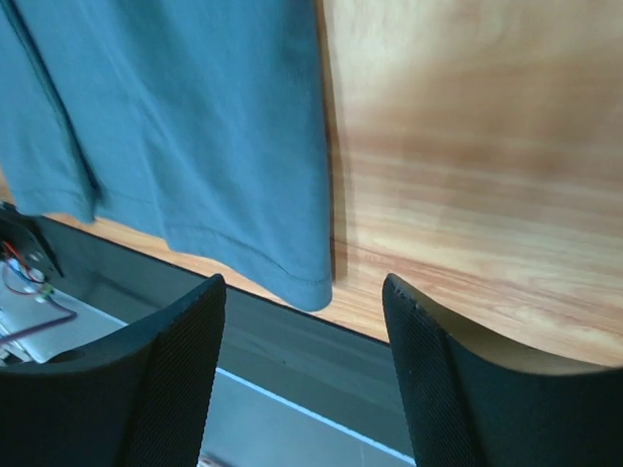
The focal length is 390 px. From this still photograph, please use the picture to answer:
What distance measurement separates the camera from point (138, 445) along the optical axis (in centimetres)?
7.3

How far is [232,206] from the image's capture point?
7.90 inches

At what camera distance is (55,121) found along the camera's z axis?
23.5cm

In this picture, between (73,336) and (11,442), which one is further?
(73,336)

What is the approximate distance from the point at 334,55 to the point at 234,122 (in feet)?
0.177

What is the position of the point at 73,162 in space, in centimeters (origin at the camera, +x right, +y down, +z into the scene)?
(-15.4, -4.6, 24.8)

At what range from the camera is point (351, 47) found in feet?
0.439

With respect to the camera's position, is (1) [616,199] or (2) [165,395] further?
(1) [616,199]

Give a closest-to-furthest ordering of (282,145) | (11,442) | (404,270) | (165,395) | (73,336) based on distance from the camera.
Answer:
(11,442), (165,395), (282,145), (404,270), (73,336)

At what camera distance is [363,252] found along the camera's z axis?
19.1 cm

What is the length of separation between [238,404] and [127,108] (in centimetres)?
31.0

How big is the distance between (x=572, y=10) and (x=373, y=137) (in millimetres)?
70

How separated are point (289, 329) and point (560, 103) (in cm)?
19.9

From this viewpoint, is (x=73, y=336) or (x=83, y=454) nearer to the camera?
(x=83, y=454)

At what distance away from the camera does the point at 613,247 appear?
0.437ft

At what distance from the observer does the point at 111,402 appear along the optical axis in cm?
6.4

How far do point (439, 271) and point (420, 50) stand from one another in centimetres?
9.4

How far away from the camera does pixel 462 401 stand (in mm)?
74

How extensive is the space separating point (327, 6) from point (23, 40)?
0.596 feet

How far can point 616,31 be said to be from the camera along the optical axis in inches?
3.94

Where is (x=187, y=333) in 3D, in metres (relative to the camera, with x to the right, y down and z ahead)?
(-0.032, 0.026, 0.102)

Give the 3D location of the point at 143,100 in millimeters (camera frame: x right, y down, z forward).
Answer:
(-80, -63, 184)

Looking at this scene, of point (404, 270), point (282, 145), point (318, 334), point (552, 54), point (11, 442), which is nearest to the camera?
point (11, 442)
